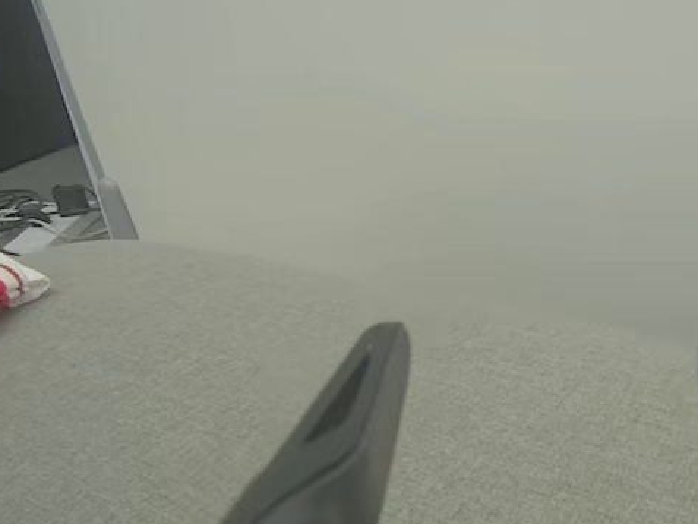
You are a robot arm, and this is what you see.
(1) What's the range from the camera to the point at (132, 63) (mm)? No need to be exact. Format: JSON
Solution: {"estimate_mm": 1054}
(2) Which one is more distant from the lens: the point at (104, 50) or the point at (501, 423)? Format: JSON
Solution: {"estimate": "point at (104, 50)"}
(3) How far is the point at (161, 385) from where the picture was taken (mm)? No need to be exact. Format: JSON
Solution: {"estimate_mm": 387}
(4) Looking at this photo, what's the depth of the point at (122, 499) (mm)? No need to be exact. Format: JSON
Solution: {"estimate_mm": 309}
